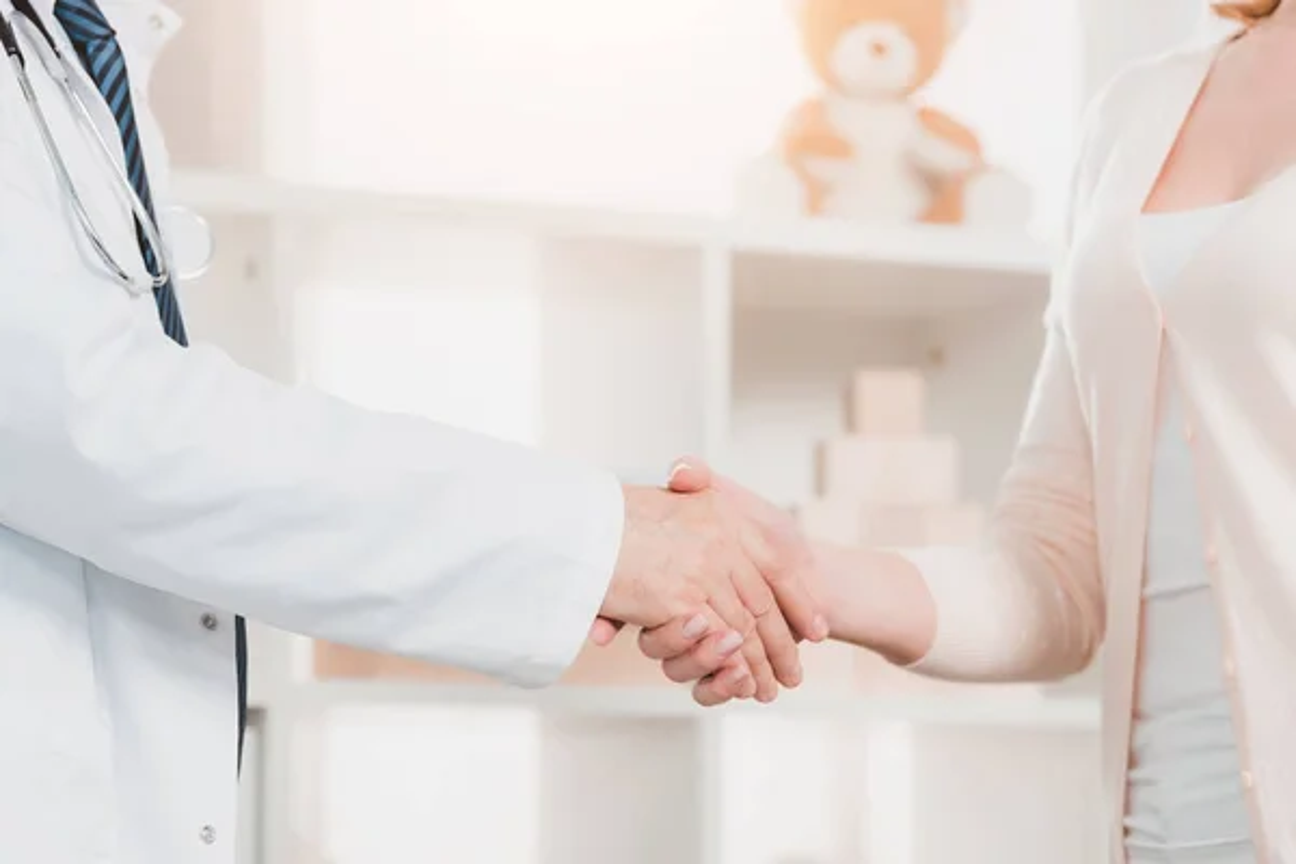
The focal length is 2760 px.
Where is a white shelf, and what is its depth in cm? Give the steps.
Position in the image: (750, 243)
Edges: (173, 184), (1042, 281)
Size in the image = √((1042 − 173)² + (281 − 184)²) = 874 px
Actual size ≈ 66.3 cm
Depth = focal length × actual size / size in the image = 2760 × 66.3 / 874 = 209.4 cm
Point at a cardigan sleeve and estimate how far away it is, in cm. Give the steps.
Position in the image: (1031, 521)
Edges: (1001, 677), (1126, 76)
Size in the image = √((1126 − 1001)² + (677 − 76)²) = 614 px
Actual size ≈ 40.1 cm
Depth = focal length × actual size / size in the image = 2760 × 40.1 / 614 = 180.3 cm
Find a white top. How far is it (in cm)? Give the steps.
Position in the image: (1178, 631)
Edges: (1171, 217), (1184, 858)
Size in the image = √((1184 − 1171)² + (858 − 217)²) = 641 px
Actual size ≈ 38.2 cm
Depth = focal length × actual size / size in the image = 2760 × 38.2 / 641 = 164.5 cm
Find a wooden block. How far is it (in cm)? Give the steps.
Position in the image: (891, 471)
Edges: (819, 469), (957, 471)
Size in the image = √((957 − 819)² + (471 − 469)²) = 138 px
Actual size ≈ 10.8 cm
Depth = focal length × actual size / size in the image = 2760 × 10.8 / 138 = 216.0 cm
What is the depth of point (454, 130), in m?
2.381
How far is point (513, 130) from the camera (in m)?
2.396
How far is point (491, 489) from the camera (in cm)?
152.3
